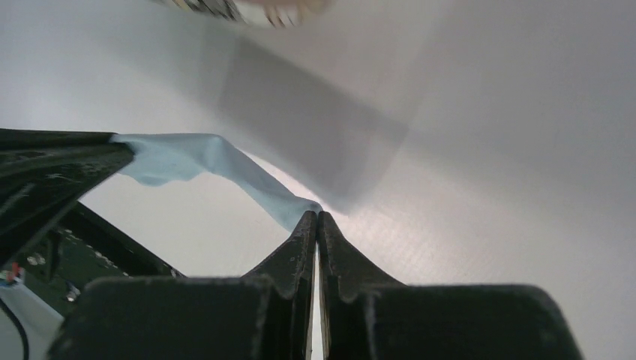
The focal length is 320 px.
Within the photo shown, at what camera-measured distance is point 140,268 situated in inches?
11.98

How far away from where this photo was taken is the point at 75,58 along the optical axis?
0.262m

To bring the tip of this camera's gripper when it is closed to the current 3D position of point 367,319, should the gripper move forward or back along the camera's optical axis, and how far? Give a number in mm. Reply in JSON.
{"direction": "back", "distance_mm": 118}

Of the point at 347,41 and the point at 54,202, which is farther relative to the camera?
the point at 347,41

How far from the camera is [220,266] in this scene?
0.266 metres

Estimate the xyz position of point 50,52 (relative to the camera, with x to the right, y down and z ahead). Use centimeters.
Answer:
(-22.8, -10.8, 26.9)

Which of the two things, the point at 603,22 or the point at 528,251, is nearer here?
the point at 603,22

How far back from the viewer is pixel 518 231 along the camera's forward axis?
7.04 inches

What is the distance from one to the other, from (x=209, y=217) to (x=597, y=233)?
24.9 centimetres

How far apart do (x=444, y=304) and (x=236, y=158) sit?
0.451 ft

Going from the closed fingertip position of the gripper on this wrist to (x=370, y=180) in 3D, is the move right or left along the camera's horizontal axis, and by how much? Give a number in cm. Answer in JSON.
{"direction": "right", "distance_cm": 3.3}

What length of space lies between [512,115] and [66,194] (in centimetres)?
22.0

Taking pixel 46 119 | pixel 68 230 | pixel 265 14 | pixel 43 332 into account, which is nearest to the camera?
pixel 265 14

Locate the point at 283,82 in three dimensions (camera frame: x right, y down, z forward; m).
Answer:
(-0.024, -0.062, 0.204)

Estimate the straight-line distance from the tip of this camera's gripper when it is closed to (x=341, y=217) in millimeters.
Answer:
68

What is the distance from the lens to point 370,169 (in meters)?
0.199

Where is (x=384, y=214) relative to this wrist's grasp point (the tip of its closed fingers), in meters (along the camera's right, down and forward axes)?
(0.042, 0.005, 0.054)

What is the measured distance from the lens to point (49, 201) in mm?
142

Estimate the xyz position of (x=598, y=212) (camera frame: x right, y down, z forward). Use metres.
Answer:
(0.142, 0.017, 0.163)

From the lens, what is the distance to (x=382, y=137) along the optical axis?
19.2 centimetres

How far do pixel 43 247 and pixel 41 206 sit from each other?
0.880 ft

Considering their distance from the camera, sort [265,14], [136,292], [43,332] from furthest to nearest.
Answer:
[43,332] → [265,14] → [136,292]

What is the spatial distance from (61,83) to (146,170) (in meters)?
0.186

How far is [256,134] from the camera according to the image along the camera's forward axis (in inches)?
8.72

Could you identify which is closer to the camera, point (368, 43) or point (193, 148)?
point (193, 148)

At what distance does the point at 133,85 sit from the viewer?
24.8 cm
